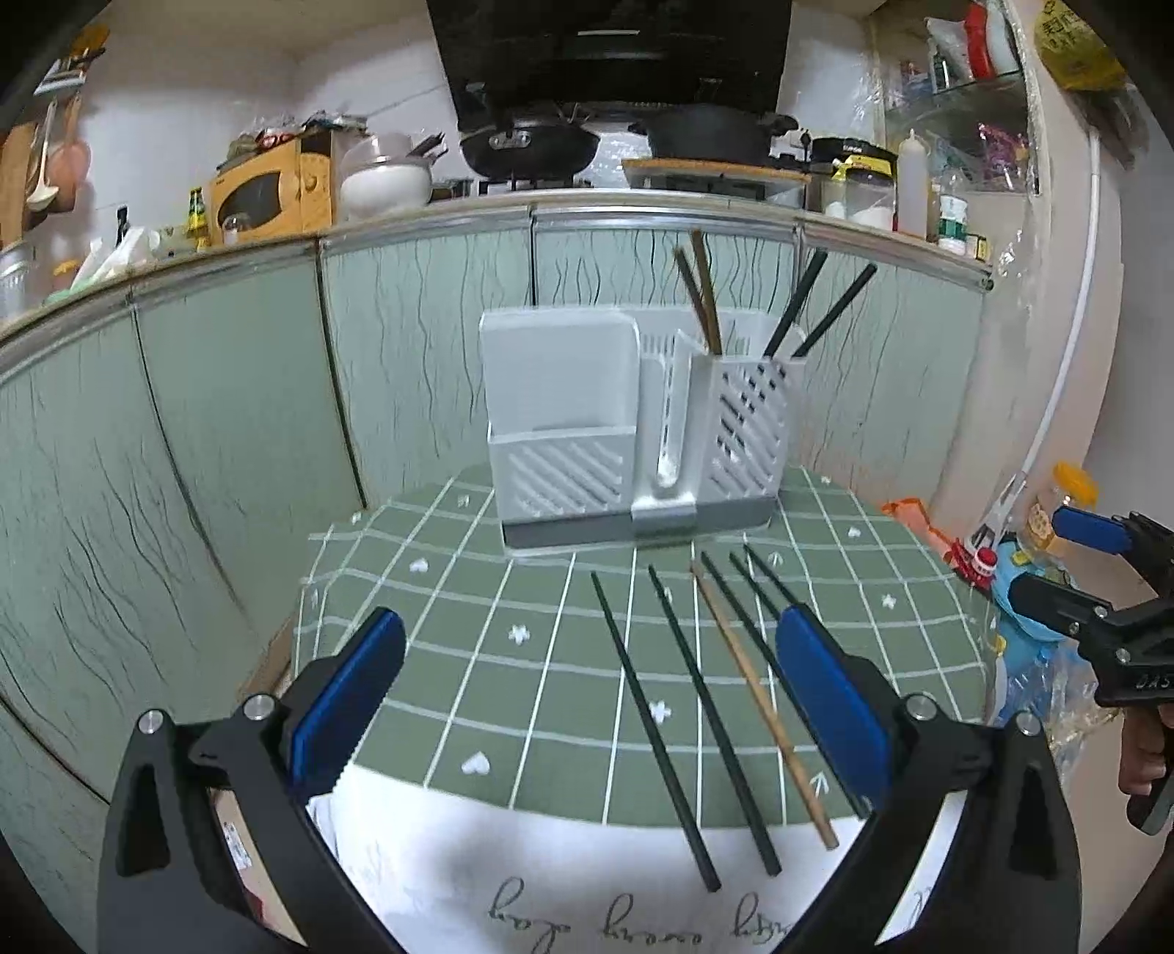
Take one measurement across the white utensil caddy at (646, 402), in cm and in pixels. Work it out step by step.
Actual size ≈ 18.9 cm
Edge pixels: (639, 307), (657, 539)
Size in pixels = √((657 − 639)² + (539 − 307)²) = 233 px
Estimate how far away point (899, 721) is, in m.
0.058
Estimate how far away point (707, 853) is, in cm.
16.1
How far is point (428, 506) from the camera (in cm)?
41.4
